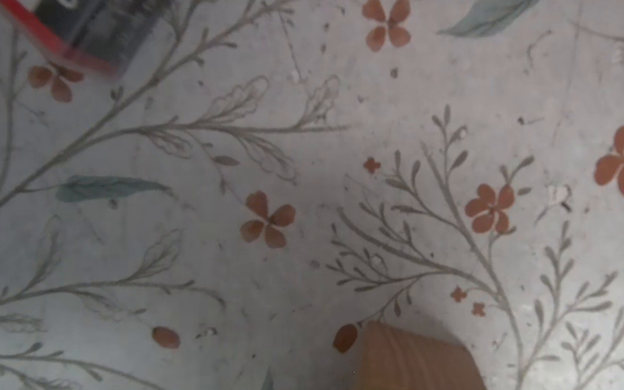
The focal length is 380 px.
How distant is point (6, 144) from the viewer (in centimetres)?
11.7

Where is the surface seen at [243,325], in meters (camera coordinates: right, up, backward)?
(-0.018, -0.034, -0.107)

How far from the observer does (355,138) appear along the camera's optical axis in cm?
9.8

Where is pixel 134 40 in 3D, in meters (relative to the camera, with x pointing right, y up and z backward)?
(-0.041, 0.034, -0.105)

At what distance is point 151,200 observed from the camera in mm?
110

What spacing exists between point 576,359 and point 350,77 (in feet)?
0.300

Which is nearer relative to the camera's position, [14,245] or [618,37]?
[618,37]

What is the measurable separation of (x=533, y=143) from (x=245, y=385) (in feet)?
0.323

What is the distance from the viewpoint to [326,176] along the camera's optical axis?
10.0 centimetres

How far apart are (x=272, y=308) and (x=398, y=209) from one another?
42mm

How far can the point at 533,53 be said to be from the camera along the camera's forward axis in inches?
3.45

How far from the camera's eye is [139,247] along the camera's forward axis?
0.111m

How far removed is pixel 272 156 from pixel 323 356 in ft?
0.170

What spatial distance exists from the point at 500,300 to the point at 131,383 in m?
0.105

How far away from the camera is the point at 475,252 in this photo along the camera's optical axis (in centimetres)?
9.3

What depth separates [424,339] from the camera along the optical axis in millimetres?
94

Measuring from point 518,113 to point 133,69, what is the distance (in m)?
0.096

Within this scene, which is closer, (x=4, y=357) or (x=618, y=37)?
(x=618, y=37)

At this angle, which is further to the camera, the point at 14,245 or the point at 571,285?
the point at 14,245

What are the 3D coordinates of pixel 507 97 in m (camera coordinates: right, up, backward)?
(0.048, 0.023, -0.089)

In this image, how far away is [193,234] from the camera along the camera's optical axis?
0.108 meters
